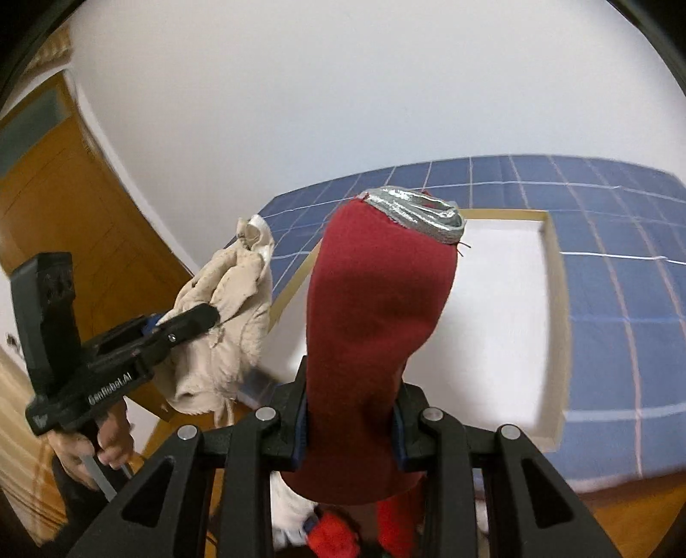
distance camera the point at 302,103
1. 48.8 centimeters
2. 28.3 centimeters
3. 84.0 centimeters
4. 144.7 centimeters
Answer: 1
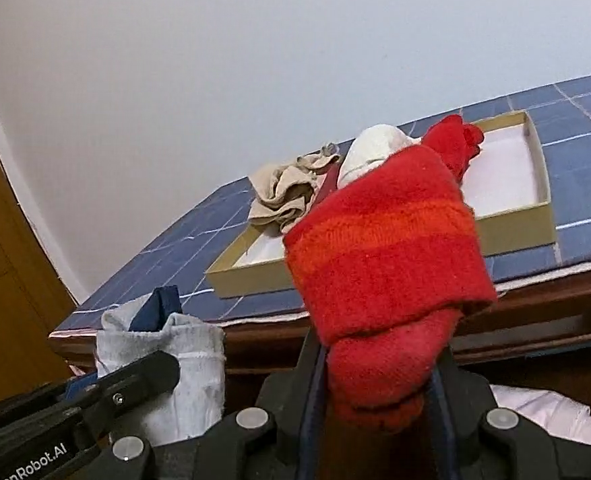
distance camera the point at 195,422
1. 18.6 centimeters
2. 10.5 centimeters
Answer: 1
